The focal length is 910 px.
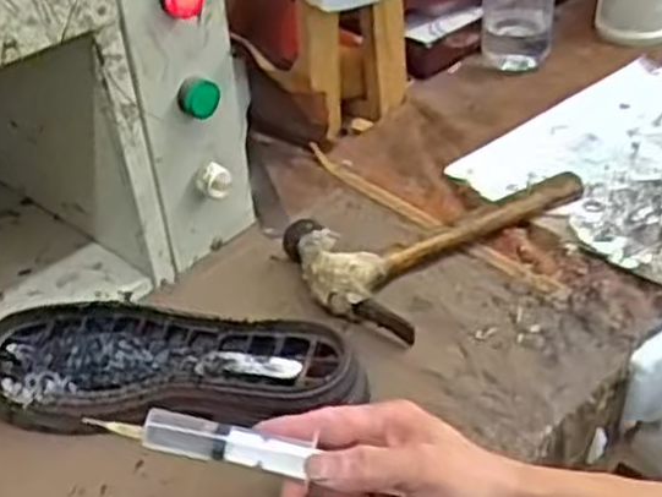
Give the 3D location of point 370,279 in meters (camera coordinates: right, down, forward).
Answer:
(0.028, 0.022, 0.658)

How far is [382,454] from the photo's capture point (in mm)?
460

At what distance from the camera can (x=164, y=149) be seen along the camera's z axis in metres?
0.649

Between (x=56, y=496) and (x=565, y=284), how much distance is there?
1.230 feet

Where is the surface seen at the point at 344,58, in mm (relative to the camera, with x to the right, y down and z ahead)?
(12, -165, 795)

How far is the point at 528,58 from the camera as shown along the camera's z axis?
890 mm

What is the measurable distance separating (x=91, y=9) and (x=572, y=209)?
1.267 feet

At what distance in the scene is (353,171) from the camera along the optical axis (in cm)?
79.8

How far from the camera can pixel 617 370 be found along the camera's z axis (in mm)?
606

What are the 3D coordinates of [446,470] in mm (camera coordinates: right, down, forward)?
(58, 112, 460)

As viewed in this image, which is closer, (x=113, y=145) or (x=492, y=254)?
(x=113, y=145)

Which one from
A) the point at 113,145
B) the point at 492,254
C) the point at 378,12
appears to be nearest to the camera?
the point at 113,145

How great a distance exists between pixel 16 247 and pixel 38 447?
0.213 metres

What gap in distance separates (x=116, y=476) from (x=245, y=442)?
0.372ft

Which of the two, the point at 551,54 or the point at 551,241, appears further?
the point at 551,54

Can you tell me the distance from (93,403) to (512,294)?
0.300m

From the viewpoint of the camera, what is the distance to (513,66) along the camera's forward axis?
903 millimetres

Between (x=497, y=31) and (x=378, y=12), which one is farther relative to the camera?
(x=497, y=31)

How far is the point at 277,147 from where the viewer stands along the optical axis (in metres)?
0.831

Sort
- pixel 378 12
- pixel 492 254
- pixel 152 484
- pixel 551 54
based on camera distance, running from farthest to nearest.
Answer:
pixel 551 54 → pixel 378 12 → pixel 492 254 → pixel 152 484

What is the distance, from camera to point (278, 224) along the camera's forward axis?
2.435 feet

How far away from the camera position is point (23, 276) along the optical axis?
2.351 feet

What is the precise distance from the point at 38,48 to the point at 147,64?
3.47 inches
